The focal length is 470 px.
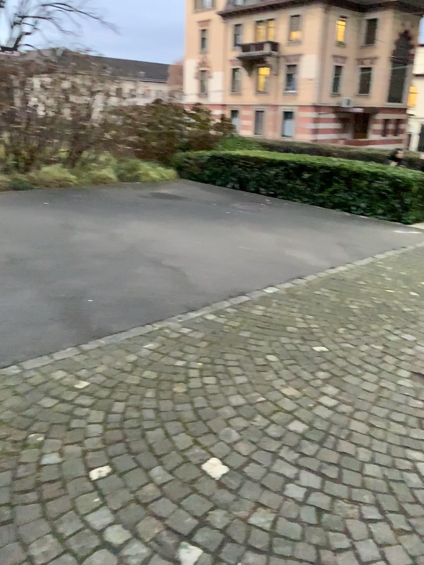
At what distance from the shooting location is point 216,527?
1815 mm

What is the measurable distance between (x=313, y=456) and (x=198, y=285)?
237 centimetres

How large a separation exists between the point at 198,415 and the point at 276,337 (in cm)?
110

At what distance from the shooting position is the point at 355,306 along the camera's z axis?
4.03 metres

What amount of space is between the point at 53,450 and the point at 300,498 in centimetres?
113

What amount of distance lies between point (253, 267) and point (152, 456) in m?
3.01

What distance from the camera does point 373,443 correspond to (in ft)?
7.61

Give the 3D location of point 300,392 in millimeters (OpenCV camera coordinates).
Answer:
(518, 677, 2723)

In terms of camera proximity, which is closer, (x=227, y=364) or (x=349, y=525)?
(x=349, y=525)

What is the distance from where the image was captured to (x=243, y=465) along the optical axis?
2.14 meters

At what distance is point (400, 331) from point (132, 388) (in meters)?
2.12

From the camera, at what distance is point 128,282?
434 cm

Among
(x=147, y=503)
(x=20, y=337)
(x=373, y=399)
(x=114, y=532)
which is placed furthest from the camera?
(x=20, y=337)

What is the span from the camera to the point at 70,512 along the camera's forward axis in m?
1.85

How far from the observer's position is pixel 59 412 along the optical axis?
2.44 m

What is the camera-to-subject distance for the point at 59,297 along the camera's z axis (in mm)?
3934

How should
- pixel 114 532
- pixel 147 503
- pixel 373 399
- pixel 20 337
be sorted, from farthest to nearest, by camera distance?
pixel 20 337
pixel 373 399
pixel 147 503
pixel 114 532

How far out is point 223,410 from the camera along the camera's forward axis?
253cm

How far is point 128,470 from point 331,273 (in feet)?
11.0

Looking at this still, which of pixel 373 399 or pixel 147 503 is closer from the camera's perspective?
pixel 147 503

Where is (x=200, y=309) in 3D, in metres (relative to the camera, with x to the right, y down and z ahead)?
(-0.08, 0.27, 3.84)

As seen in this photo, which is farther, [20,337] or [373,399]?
[20,337]

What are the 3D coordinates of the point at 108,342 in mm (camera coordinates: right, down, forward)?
(-707, 452, 3223)
